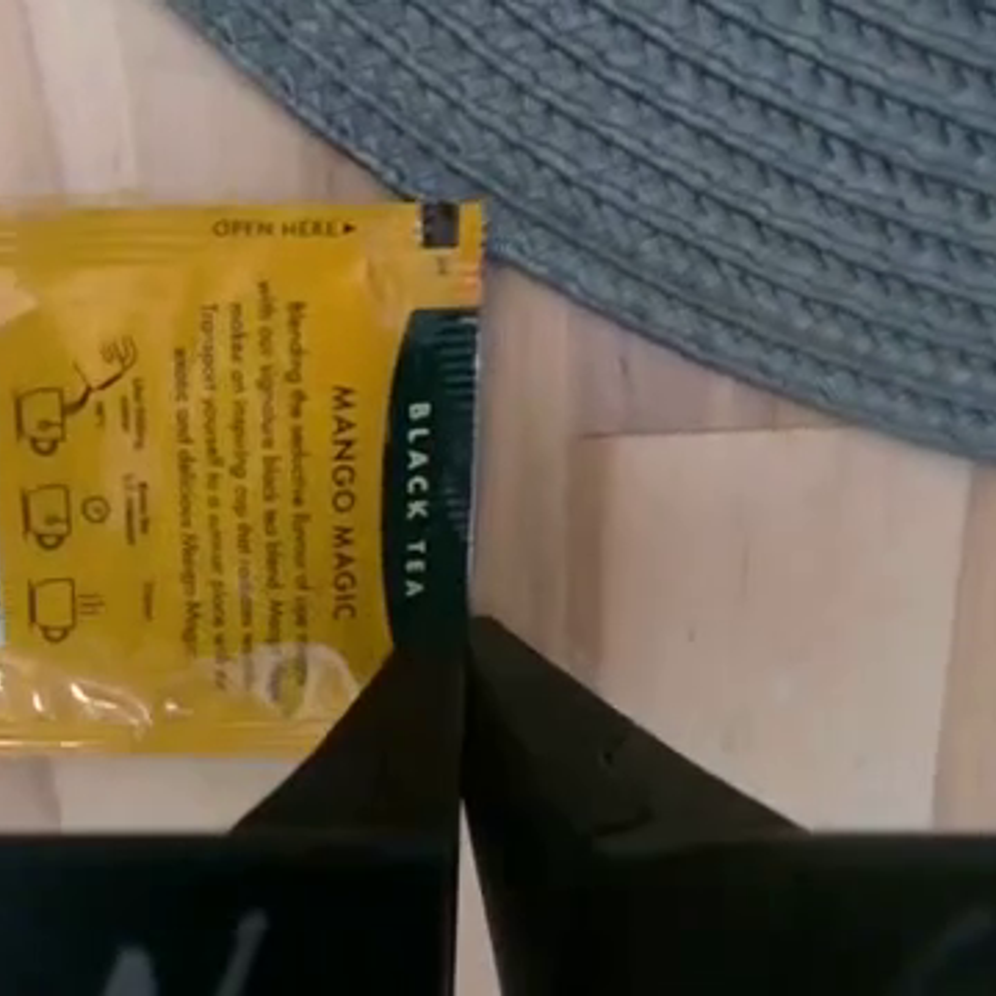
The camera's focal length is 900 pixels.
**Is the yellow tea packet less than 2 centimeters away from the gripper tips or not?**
No.

